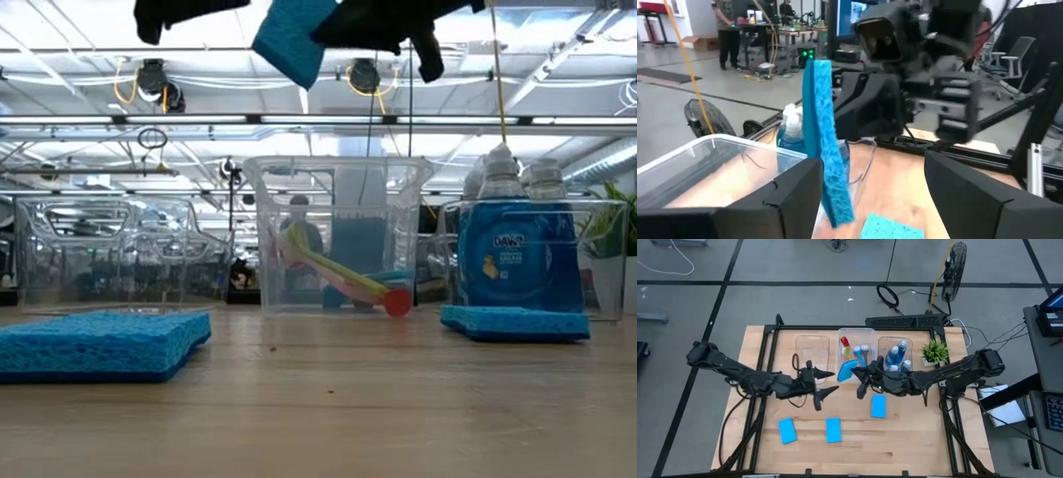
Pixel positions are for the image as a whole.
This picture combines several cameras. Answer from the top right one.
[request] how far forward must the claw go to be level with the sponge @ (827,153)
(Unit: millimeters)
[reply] 18
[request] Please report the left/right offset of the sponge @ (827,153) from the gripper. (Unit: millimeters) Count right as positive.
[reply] -25
